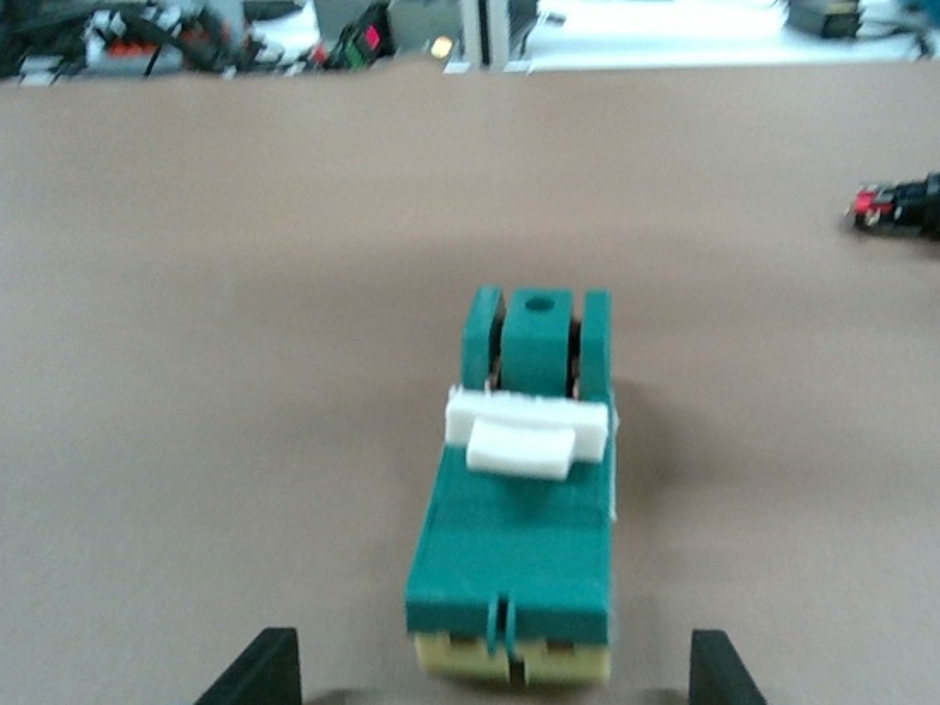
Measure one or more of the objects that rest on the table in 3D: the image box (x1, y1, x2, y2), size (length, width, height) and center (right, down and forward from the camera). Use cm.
- green terminal block: [406, 287, 618, 684], [9.8, 4.2, 4.7], [1.5, 3.1, 17.0] cm

